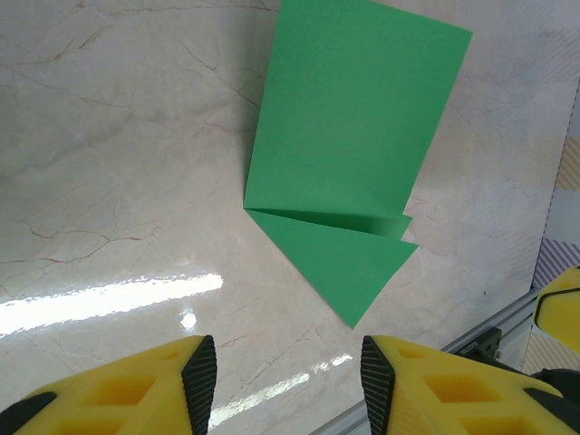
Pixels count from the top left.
The spot at pixel (133, 16) has a depth from the camera of 12.4cm.
Looking at the paper plane at (349, 144) and the spot at pixel (39, 327), the one further back is the paper plane at (349, 144).
The spot at pixel (62, 396) has a depth from the camera of 6.1cm.
In camera coordinates, the spot at pixel (230, 218) has a depth of 16.9cm.
Judging by eye, the spot at pixel (428, 153) is 27.6cm from the camera.
